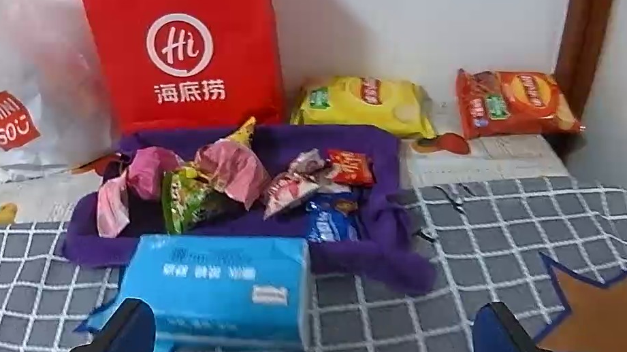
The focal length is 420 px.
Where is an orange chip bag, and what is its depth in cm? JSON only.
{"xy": [515, 104], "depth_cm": 54.6}
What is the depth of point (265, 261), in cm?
32.6
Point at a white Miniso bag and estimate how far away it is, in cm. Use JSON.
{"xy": [1, 81], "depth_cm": 41.0}
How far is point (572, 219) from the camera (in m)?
0.42
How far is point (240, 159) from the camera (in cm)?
42.4
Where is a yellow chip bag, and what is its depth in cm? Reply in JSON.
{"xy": [361, 98], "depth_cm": 55.3}
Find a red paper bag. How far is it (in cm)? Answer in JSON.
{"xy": [184, 40], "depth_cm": 45.8}
